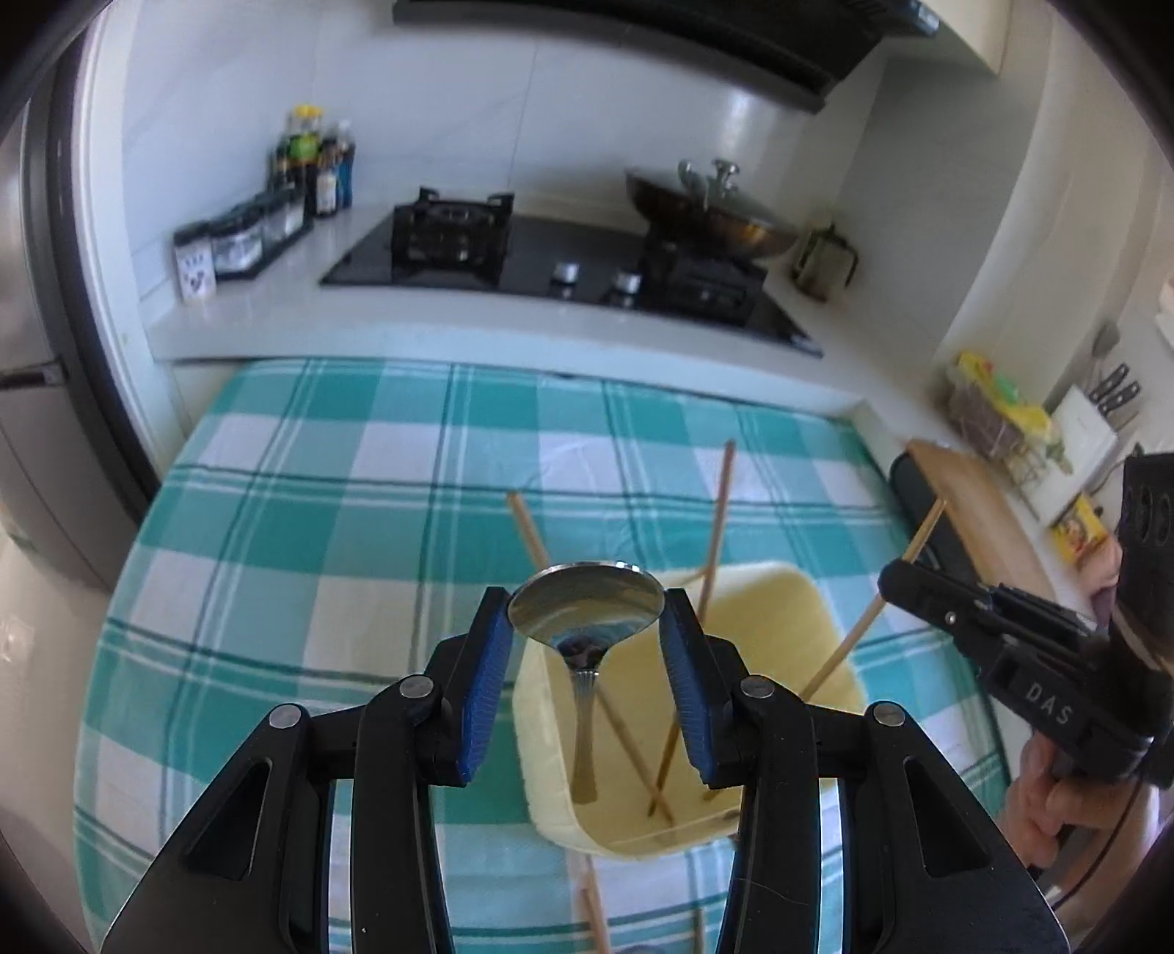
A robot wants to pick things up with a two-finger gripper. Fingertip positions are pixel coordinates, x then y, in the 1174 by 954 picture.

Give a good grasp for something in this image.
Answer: [[498, 538], [542, 534]]

